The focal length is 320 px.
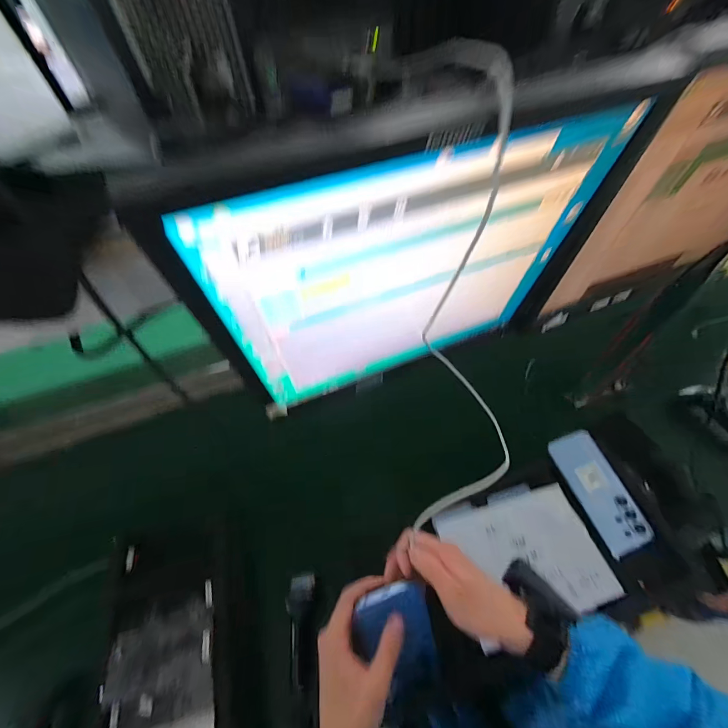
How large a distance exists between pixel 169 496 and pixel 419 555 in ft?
2.028

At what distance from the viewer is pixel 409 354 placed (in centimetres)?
41.1

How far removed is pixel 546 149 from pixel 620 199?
15.1 cm

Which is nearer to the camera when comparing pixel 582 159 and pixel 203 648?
pixel 582 159

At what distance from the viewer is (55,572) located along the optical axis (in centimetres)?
93.7

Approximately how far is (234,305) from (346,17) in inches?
12.99

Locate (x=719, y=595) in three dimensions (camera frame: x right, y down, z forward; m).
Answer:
(1.082, 0.705, 0.972)

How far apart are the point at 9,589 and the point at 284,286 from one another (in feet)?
4.056

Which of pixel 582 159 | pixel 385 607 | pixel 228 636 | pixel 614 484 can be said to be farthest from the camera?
pixel 228 636

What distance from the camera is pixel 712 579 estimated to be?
3.231 ft

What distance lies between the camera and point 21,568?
0.868m

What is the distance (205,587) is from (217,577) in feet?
0.073

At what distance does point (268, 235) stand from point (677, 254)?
1.889ft

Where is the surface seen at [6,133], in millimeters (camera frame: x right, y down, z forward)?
(-546, -353, 488)

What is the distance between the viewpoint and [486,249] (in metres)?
0.301

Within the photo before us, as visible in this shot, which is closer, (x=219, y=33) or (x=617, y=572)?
(x=219, y=33)

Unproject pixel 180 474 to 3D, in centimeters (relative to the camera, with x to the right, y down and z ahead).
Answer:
(-41.9, 25.2, 72.8)

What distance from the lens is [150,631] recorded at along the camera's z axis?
1.877ft

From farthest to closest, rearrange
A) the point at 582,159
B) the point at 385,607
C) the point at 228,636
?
the point at 228,636 → the point at 385,607 → the point at 582,159

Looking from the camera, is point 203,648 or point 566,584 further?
point 203,648

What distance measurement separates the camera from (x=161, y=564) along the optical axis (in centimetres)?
63.3

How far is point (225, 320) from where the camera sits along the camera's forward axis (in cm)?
24.3

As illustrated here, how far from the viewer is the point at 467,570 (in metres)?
0.330
